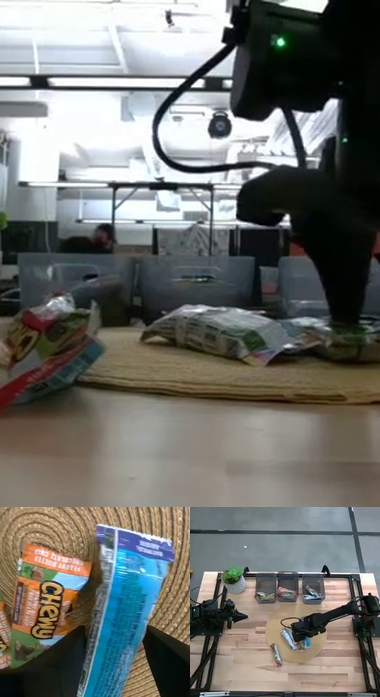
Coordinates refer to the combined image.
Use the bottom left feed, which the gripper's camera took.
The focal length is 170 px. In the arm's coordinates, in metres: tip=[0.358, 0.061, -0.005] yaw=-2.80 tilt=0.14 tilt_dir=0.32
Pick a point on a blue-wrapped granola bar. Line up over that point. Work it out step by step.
Blue-wrapped granola bar: at (122, 607)
Spot straight below the gripper: (114, 631)
Gap right in the picture ≈ 0.004 m
Gap up in the picture ≈ 0.025 m
Picture right, in the arm's axes = (cos(yaw), sin(yaw)) = (cos(-2.80), sin(-2.80)) = (-0.942, -0.335)
Picture up, in the arm's axes = (-sin(yaw), cos(yaw)) = (0.335, -0.942)
Move = gap right × picture right + gap up × picture up = 0.004 × (-0.942, -0.335) + 0.025 × (0.335, -0.942) = (0.005, -0.025) m
New position = tip + move = (0.358, 0.061) + (0.005, -0.025) = (0.363, 0.036) m
Length of the move = √(0.005² + (-0.025)²) = 0.025 m
Already lined up (within 0.02 m)? 0.025 ≥ 0.02, so no
